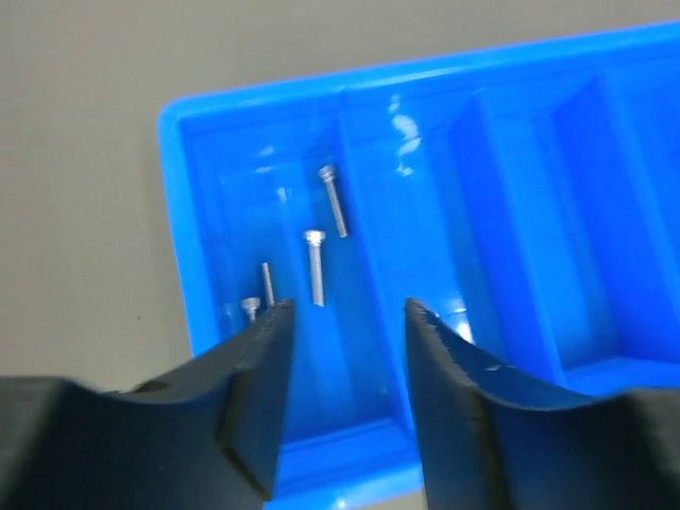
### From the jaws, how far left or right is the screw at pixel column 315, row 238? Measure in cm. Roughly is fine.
2cm to the left

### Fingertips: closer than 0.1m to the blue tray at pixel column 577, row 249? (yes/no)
no

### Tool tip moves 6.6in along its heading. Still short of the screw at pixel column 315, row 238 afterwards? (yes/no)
no

